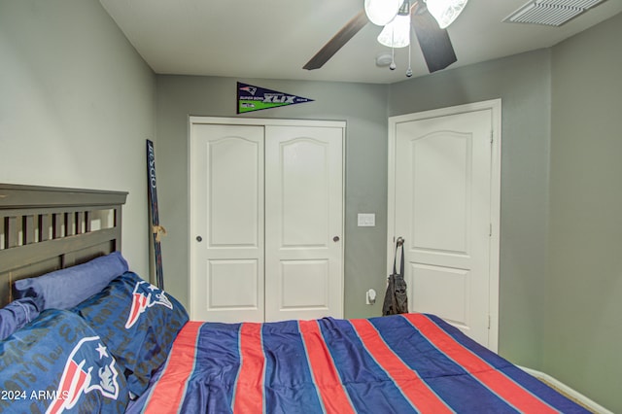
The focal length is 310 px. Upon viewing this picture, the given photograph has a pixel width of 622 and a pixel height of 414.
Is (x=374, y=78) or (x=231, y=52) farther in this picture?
(x=374, y=78)

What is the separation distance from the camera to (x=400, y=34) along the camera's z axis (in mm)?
1521

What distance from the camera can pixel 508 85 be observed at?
8.18 ft

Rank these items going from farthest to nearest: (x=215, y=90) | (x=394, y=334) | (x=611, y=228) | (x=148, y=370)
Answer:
(x=215, y=90) → (x=611, y=228) → (x=394, y=334) → (x=148, y=370)

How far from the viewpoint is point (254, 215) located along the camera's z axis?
2.98 m

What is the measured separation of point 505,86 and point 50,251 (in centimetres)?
311

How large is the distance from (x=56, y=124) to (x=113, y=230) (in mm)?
618

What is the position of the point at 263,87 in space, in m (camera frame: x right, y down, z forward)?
(-0.45, -1.13, 2.94)

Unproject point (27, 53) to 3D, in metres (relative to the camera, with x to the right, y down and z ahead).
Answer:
(-1.11, -0.60, 1.22)

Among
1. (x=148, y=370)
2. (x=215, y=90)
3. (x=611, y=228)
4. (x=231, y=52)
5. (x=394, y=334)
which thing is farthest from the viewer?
(x=215, y=90)

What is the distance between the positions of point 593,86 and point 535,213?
3.05 feet

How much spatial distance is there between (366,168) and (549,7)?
5.62 ft

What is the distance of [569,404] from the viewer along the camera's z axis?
105 cm

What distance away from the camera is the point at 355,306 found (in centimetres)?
309

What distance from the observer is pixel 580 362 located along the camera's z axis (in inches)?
83.5

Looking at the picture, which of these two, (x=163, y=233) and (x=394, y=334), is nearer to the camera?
(x=394, y=334)

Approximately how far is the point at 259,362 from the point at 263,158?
2.01 meters

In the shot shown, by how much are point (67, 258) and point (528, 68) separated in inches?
127

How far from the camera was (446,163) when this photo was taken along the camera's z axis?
279 centimetres

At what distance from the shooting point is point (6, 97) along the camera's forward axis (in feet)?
3.66

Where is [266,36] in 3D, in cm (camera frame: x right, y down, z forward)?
(-31, -119, 218)

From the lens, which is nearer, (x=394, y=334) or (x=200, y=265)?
(x=394, y=334)

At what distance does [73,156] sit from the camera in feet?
5.09
